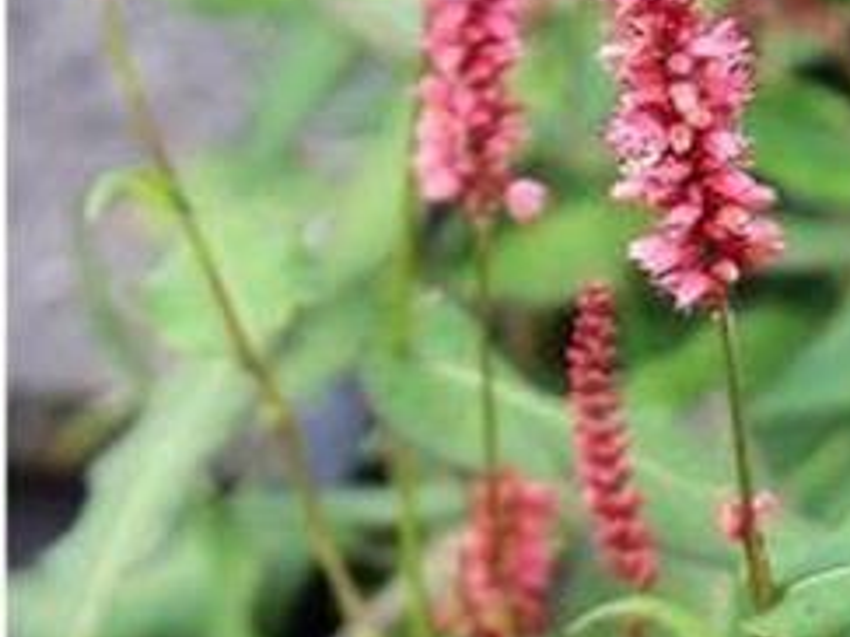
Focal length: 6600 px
(1) I'd like the distance from the camera to the tall flower stalk at (x=701, y=278).
Solution: Its depth is about 80.6cm.
(2) Before I go further, how long is the red flower spike at (x=606, y=442)?
Solution: around 4.2cm
(3) I want to know how far the red flower spike at (x=606, y=442) is from the camera.
Solution: Its depth is about 91.0cm.
